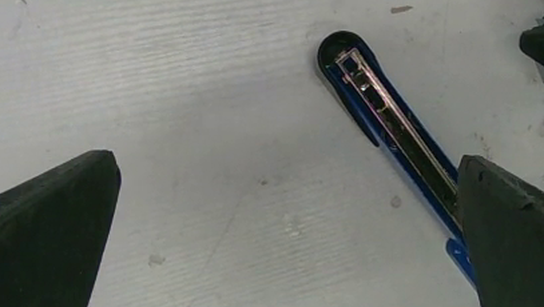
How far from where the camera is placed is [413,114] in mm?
302

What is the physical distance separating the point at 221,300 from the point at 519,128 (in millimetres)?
199

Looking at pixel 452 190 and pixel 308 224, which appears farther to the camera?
pixel 308 224

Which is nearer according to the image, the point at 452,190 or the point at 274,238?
the point at 452,190

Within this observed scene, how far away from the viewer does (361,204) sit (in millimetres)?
332

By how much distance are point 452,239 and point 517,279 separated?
0.777 feet

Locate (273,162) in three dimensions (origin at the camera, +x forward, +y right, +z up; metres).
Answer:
(0.324, 0.001, -0.004)

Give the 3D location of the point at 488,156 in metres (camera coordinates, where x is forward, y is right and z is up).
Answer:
(0.335, 0.128, -0.002)

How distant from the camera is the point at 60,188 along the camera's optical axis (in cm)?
11.9

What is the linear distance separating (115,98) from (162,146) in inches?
1.40

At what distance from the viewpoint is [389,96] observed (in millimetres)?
297

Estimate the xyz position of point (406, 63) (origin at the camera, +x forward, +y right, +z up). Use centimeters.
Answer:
(32.4, 7.7, 5.2)

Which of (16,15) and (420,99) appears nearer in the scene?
(16,15)

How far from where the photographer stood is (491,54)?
12.88 inches

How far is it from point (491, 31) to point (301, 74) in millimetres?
115

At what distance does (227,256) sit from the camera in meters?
0.329

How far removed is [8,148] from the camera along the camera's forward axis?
1.022 ft

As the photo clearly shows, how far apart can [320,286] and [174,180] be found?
0.102 m

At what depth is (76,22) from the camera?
1.004ft

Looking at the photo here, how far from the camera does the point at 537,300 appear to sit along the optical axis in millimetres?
98

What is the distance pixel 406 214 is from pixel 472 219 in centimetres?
20.3
